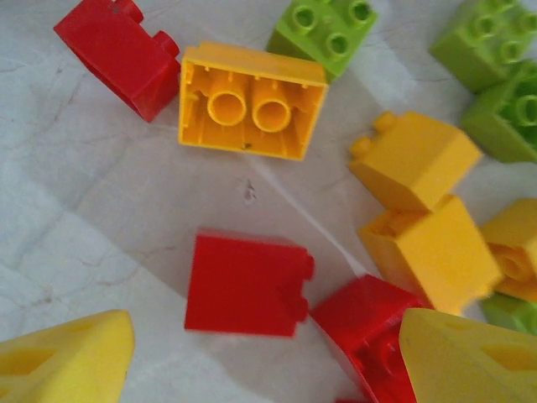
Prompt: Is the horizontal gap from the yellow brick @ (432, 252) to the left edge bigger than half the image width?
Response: yes

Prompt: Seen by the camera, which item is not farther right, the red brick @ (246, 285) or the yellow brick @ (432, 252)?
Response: the red brick

